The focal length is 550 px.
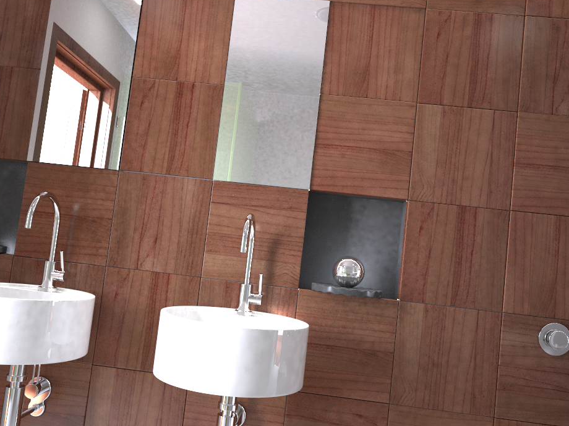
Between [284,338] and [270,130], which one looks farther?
[270,130]

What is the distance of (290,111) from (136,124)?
514 mm

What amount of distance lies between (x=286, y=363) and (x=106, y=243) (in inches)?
30.0

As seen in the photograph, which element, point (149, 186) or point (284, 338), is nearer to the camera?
point (284, 338)

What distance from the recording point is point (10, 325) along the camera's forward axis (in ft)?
4.54

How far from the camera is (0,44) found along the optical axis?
187cm

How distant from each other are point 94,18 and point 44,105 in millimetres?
342

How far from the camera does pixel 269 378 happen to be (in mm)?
1359

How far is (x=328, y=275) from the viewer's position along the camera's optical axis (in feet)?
6.09

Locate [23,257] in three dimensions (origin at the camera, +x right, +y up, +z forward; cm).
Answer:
(-86, -15, 180)

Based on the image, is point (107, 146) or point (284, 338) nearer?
point (284, 338)

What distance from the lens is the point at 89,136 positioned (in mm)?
1818

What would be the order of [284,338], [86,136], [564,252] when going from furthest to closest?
[86,136] → [564,252] → [284,338]

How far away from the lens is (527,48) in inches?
69.4

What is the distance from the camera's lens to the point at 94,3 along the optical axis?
6.09 feet

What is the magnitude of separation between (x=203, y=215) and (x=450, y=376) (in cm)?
92

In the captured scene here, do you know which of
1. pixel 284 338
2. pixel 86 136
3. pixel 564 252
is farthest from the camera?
pixel 86 136

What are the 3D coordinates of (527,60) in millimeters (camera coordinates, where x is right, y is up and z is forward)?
(778, 487, 1759)

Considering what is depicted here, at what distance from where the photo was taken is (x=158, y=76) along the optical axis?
1.83 meters

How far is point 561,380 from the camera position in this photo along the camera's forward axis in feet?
5.49

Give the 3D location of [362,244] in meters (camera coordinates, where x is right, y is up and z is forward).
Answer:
(0.26, -0.11, 1.86)

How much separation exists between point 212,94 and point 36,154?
624mm

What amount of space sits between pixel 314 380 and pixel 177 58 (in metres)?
1.14
